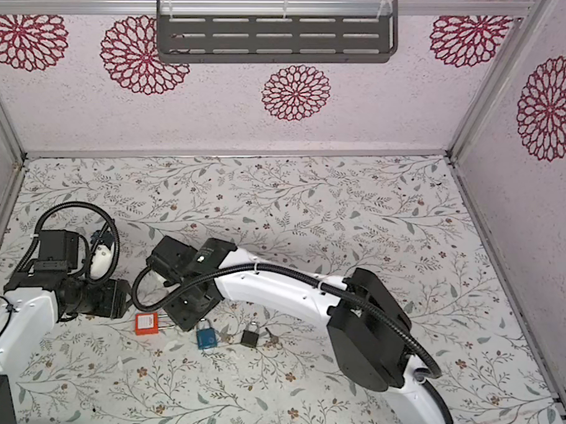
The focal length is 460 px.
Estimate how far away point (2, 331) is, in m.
0.517
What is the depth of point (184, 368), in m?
0.882
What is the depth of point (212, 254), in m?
0.675
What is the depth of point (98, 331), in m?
0.926
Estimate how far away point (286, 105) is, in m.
1.179
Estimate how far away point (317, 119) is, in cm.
121.2
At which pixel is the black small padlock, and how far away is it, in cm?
(251, 339), 91.5 cm
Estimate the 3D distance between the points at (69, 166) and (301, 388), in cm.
78.2
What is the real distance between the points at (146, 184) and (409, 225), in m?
0.648
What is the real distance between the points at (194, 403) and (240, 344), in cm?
13.9
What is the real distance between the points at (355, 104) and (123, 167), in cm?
61.9
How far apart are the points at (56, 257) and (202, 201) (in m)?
0.492
